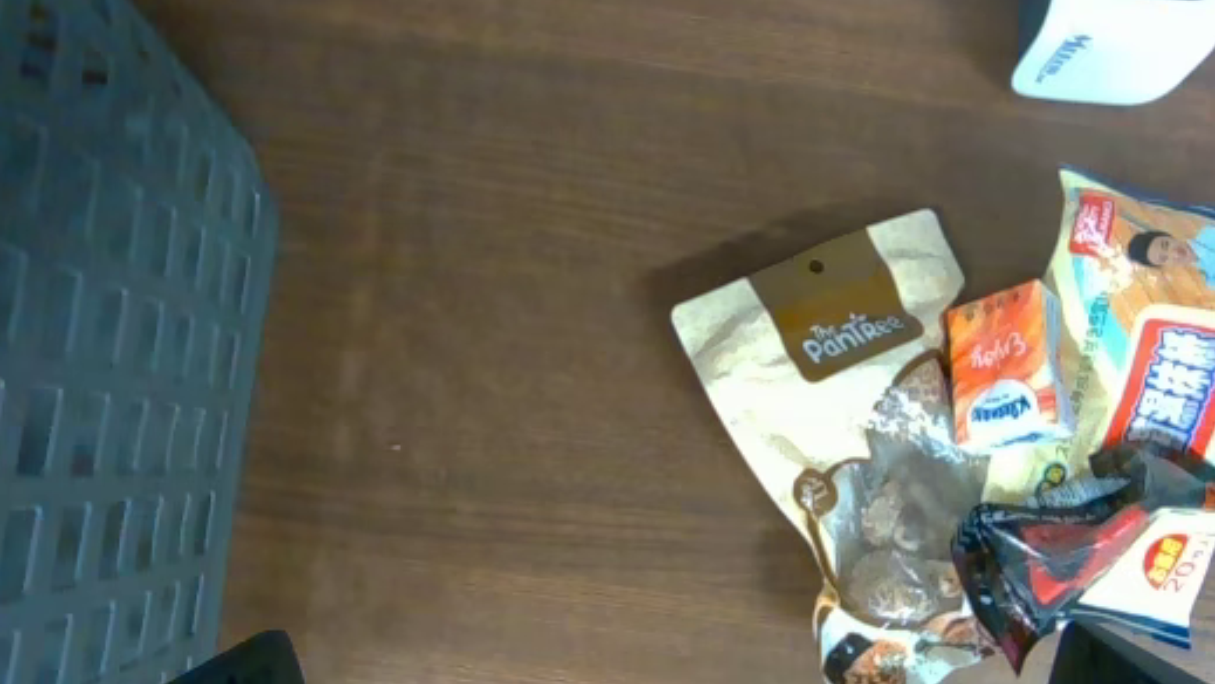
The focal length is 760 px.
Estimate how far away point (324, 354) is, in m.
0.40
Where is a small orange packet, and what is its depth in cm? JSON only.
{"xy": [1012, 401], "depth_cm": 35.1}
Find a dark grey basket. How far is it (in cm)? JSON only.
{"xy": [101, 200], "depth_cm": 25.1}
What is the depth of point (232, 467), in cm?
37.8
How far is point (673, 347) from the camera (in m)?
0.40
